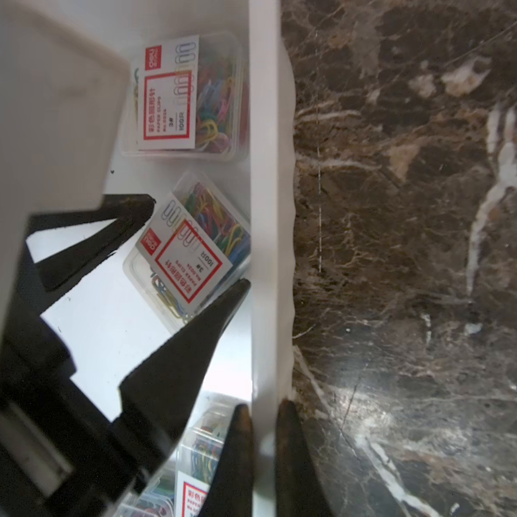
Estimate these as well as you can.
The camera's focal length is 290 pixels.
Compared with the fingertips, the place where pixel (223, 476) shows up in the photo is lower.
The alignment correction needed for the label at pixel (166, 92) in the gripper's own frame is 49 millimetres left and 92 millimetres up.
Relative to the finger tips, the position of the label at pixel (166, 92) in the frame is higher.
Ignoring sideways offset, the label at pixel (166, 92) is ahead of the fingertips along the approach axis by 96 millimetres.
